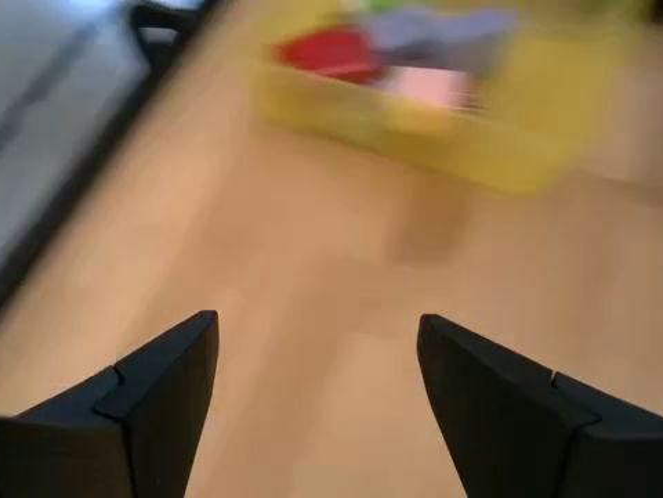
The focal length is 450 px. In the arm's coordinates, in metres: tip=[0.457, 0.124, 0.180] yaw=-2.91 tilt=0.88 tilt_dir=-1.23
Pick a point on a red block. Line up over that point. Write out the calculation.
Red block: pixel (330, 53)
Spot straight below the gripper: (334, 436)
Offset right in the picture ≈ 0.016 m
Offset up in the picture ≈ 0.252 m
Picture right, in the arm's axes = (cos(yaw), sin(yaw)) = (cos(-2.91), sin(-2.91)) = (-0.973, -0.230)
Picture up, in the arm's axes = (-sin(yaw), cos(yaw)) = (0.230, -0.973)
Move = offset right · picture right + offset up · picture up = 0.016 · (-0.973, -0.230) + 0.252 · (0.230, -0.973) = (0.042, -0.249) m
Goal = tip + move = (0.457, 0.124) + (0.042, -0.249) = (0.499, -0.125) m
Length of the move = √(0.042² + (-0.249)²) = 0.253 m
Lined up to begin with (within 0.02 m)? 0.253 ≥ 0.02, so no
